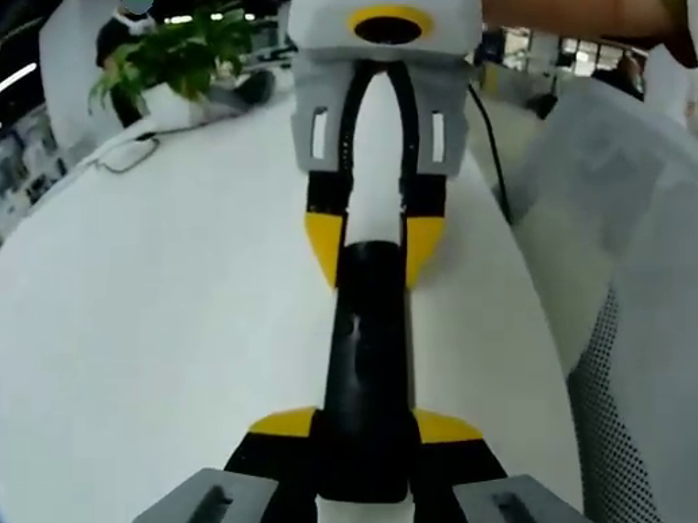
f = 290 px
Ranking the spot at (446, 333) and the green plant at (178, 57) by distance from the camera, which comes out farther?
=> The green plant at (178, 57) is deeper.
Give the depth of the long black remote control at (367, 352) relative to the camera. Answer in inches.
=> It's 4.9 in away.
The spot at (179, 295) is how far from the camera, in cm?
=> Roughly 18.1 cm.
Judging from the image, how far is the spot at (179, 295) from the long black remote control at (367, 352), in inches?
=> It's about 5.7 in.
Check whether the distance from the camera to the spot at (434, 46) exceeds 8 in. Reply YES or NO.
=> NO.
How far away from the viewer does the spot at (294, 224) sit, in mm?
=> The depth is 230 mm.
